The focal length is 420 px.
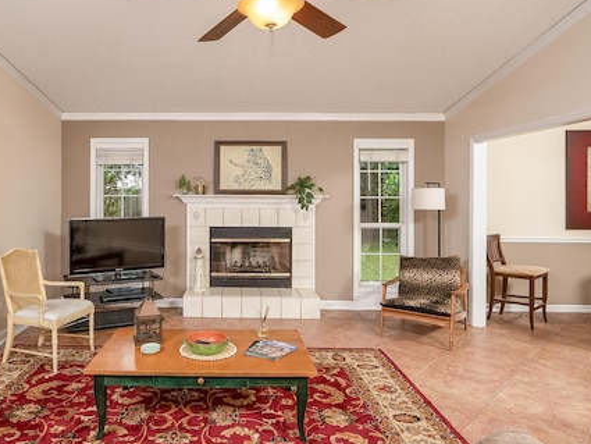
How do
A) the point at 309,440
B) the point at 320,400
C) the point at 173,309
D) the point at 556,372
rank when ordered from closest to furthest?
the point at 309,440
the point at 320,400
the point at 556,372
the point at 173,309

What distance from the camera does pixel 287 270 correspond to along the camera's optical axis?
5.72 metres

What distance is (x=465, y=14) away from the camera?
332 cm

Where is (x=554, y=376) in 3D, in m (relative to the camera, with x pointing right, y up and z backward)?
(2.15, -1.30, -3.83)

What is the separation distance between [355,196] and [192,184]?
224cm

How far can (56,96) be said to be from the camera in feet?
15.3

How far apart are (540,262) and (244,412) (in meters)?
4.79

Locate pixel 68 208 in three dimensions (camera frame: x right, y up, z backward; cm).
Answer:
(-311, 19, -537)

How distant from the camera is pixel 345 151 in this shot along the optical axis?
5779mm

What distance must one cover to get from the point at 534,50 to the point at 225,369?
378 cm

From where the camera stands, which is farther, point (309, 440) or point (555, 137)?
point (555, 137)

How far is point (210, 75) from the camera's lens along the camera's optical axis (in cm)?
428

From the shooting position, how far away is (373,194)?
5.94 m

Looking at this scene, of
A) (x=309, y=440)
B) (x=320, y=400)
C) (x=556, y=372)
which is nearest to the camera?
(x=309, y=440)

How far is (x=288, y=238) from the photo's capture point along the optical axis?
18.7 feet

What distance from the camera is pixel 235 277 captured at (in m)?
5.65

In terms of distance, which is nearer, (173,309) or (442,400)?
(442,400)

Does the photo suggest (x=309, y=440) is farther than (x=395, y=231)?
No

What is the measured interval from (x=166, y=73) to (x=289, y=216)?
246 cm

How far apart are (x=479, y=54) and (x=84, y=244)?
14.9ft

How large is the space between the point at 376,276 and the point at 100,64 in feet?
14.3

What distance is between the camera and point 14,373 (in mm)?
3261

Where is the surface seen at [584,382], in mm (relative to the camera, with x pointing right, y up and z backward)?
(2335, -1301, -3740)
